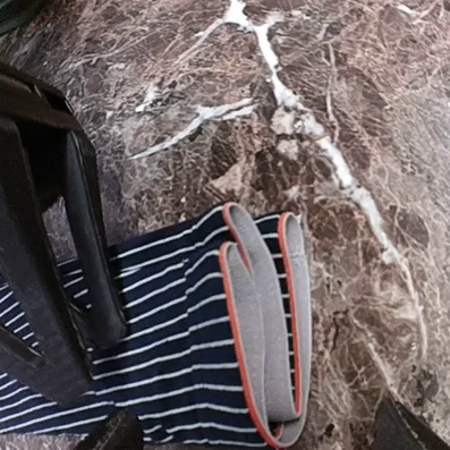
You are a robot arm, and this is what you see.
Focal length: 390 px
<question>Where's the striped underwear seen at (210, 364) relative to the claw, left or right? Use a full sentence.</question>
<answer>For alignment with the striped underwear seen at (210, 364), the direction of travel is left.</answer>
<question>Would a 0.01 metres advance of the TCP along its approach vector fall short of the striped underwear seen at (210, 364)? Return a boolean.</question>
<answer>true</answer>
